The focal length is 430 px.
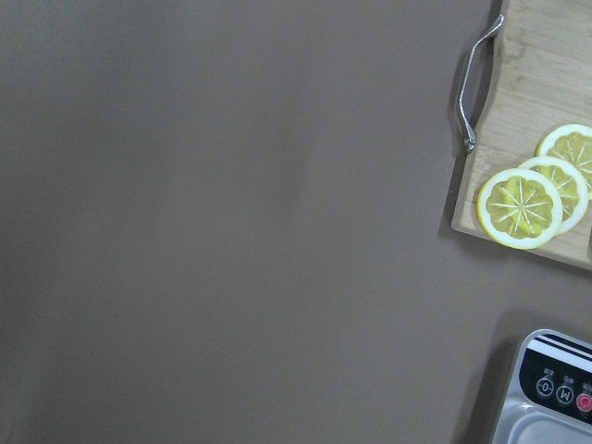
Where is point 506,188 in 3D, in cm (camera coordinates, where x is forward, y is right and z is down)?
(30.7, 15.0, -2.6)

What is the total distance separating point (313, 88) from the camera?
0.337m

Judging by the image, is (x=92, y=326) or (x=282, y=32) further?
(x=282, y=32)

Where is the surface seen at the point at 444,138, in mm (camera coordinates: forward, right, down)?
(336, 115, -67)

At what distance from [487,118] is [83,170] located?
30.5cm

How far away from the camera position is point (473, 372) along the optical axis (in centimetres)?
31.2

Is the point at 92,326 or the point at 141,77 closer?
the point at 92,326

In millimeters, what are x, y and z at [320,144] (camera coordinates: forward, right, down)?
(331, 19, -61)

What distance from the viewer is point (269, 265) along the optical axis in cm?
31.7

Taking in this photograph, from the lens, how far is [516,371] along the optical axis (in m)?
0.293

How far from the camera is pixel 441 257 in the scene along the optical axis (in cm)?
32.3

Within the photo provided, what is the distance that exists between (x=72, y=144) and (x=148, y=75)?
7.8 centimetres

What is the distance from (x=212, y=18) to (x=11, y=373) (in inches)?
11.87

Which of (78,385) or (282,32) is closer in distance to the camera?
(78,385)

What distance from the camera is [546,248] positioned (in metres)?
0.310

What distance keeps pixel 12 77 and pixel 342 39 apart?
0.258 metres

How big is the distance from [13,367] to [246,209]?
0.645 ft

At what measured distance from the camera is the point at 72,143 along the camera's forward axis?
0.323 meters

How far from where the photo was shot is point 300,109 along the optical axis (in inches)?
13.17

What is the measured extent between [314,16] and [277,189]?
5.73 inches

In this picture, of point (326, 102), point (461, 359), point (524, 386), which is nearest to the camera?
point (524, 386)

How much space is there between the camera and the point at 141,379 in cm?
30.2

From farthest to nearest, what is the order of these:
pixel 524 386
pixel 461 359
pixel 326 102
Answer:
1. pixel 326 102
2. pixel 461 359
3. pixel 524 386
